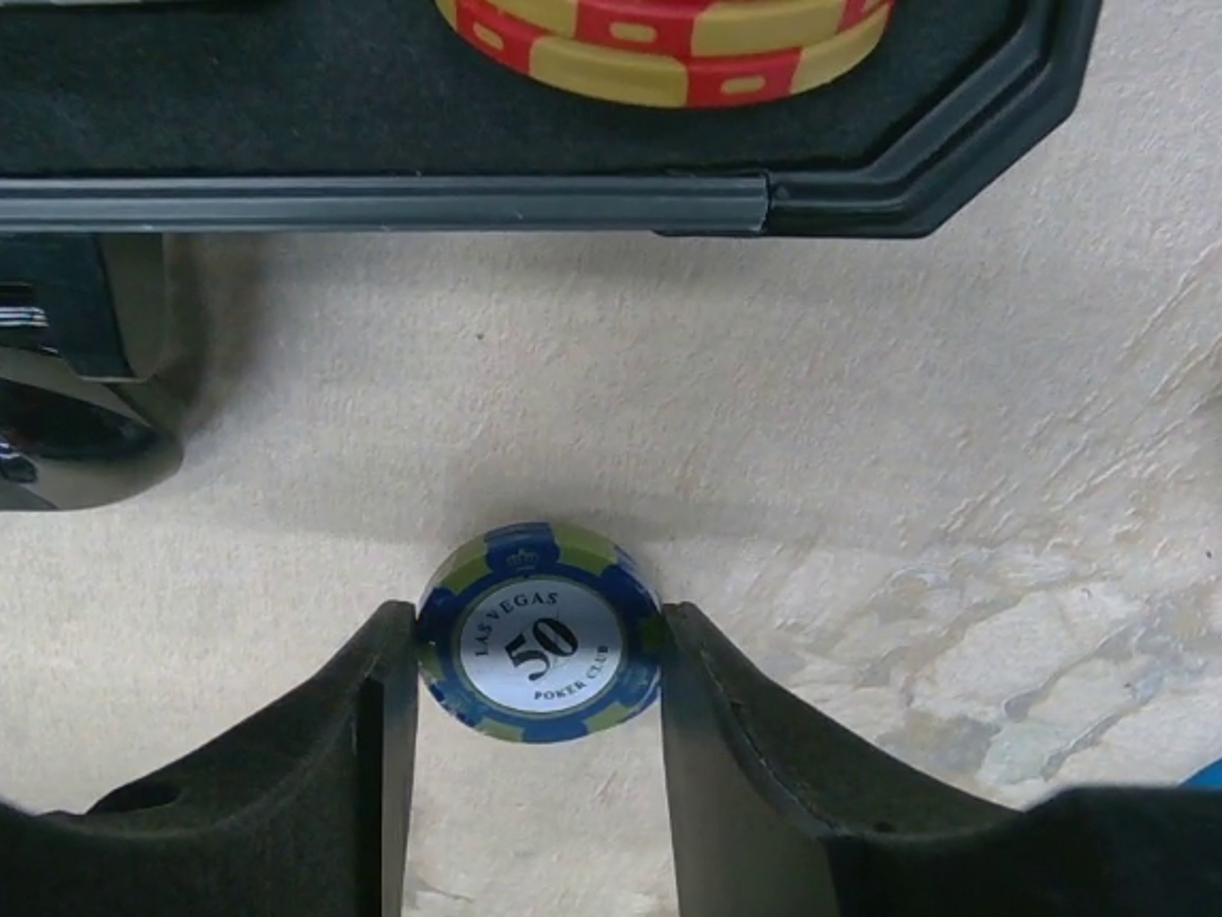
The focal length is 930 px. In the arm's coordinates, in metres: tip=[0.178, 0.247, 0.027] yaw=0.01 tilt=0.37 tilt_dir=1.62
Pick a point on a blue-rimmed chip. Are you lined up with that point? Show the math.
Blue-rimmed chip: at (538, 619)
Going straight down, the gripper lands at: (542, 621)
Offset right in the image ~ 0.000 m
Offset up in the image ~ 0.003 m
Image right, in the arm's axes = (cos(yaw), sin(yaw)) = (cos(0.01), sin(0.01)) = (1.000, 0.010)
Image up, in the arm's axes = (-sin(yaw), cos(yaw)) = (-0.010, 1.000)
Move = offset right * image right + offset up * image up = 0.000 * (1.000, 0.010) + 0.003 * (-0.010, 1.000) = (0.000, 0.003) m
Target = tip + move = (0.178, 0.247) + (0.000, 0.003) = (0.178, 0.250) m
Distance to move = sqrt(0.000**2 + 0.003**2) = 0.003 m
Lined up (within 0.02 m)? 0.003 < 0.02, so yes
